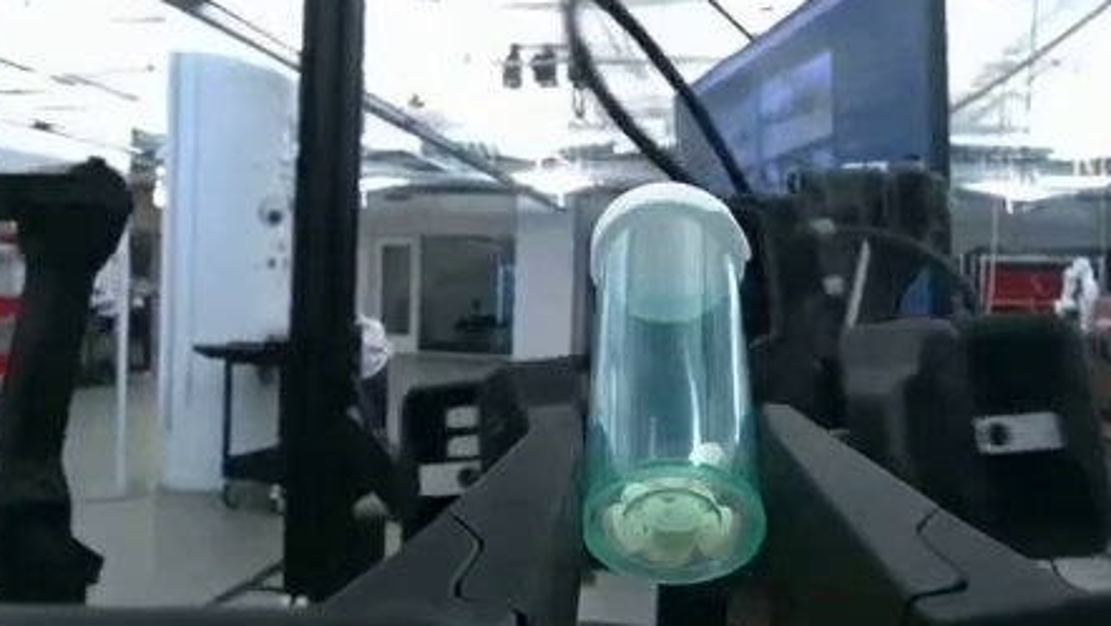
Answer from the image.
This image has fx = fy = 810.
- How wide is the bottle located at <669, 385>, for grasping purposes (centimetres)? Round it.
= 2
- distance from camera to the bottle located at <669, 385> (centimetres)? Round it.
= 10
